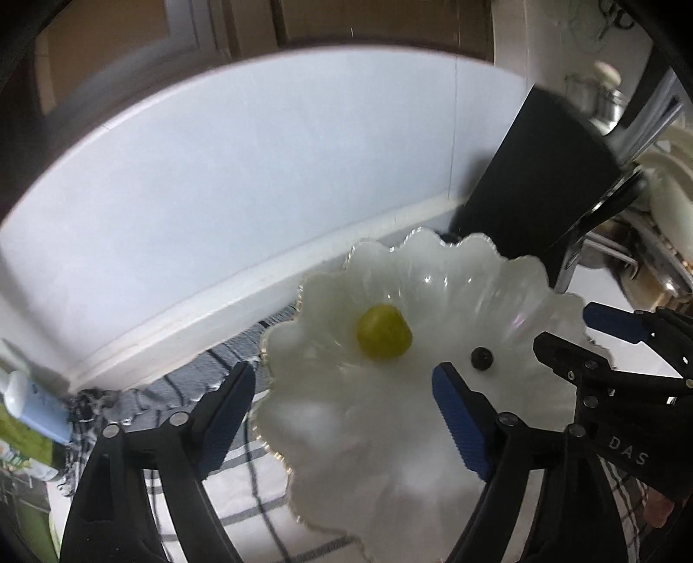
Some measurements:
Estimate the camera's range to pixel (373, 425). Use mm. 195 millimeters
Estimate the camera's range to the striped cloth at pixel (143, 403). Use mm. 211 millimeters
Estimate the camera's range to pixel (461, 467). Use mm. 163 millimeters
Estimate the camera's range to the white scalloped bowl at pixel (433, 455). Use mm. 174 millimeters
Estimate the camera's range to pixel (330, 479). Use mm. 148 millimeters
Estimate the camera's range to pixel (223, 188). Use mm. 192 millimeters
